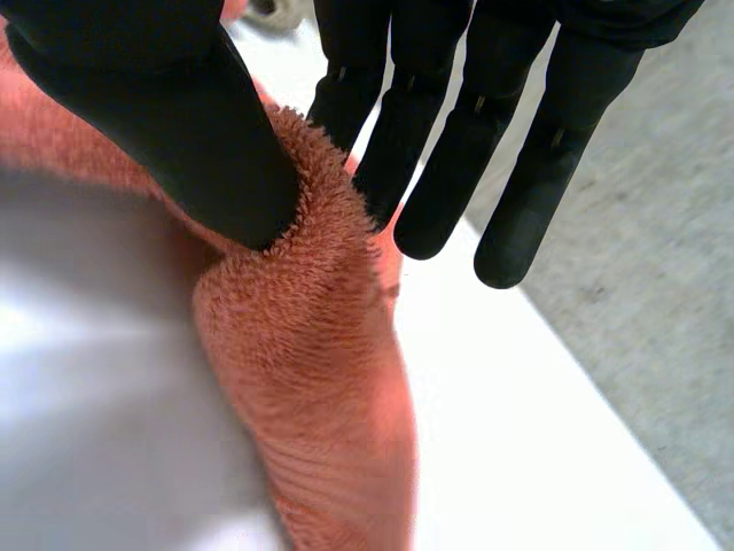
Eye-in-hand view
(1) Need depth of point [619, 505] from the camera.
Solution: 15.9 inches
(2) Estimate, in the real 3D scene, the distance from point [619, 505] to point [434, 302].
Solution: 9.8 inches
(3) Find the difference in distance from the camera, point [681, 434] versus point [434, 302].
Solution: 3.9 inches
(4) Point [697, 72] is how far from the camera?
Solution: 19.7 inches
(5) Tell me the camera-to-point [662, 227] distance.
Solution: 20.4 inches
